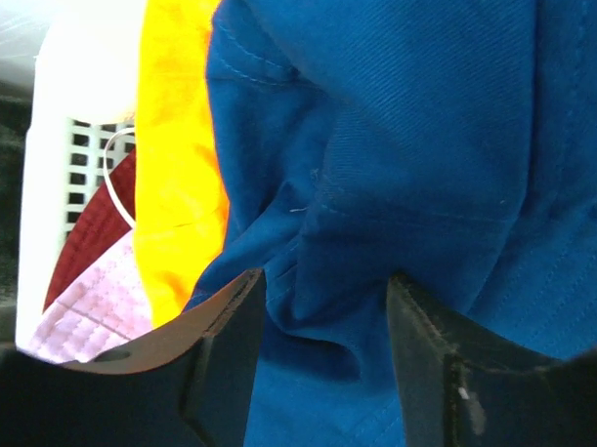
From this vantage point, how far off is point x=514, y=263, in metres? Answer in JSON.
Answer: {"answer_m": 0.109}
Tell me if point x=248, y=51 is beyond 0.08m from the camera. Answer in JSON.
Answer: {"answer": true}
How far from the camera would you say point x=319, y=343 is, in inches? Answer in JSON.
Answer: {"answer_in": 6.0}
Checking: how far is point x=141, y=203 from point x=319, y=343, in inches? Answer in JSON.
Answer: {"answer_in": 4.4}
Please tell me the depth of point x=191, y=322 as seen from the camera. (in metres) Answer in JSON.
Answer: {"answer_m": 0.097}
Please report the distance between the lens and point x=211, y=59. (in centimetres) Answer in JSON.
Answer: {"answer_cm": 11.6}
